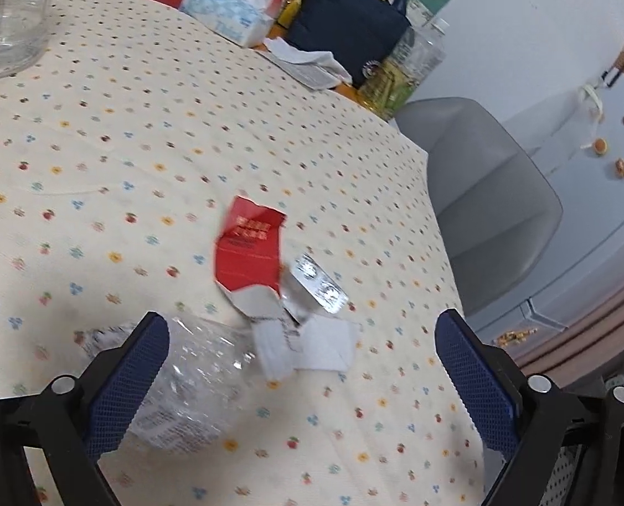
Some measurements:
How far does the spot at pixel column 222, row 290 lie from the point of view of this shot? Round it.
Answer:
Roughly 0.21 m.
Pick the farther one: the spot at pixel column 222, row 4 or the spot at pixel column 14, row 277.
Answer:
The spot at pixel column 222, row 4 is further.
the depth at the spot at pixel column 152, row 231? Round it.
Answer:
Roughly 0.20 m from the viewpoint.
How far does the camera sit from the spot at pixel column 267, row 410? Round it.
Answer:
Close to 0.18 m.
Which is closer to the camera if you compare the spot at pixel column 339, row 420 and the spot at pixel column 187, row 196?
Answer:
It's the spot at pixel column 339, row 420.
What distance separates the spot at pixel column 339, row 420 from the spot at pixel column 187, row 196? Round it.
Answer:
Roughly 0.19 m.
